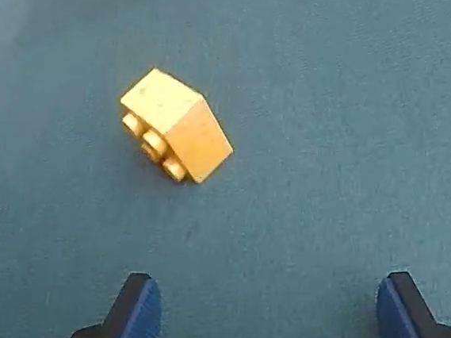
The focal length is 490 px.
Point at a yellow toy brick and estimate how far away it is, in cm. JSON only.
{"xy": [173, 125], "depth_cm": 16.1}
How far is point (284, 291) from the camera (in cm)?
14.4
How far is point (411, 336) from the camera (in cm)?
9.0
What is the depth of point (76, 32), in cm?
30.3
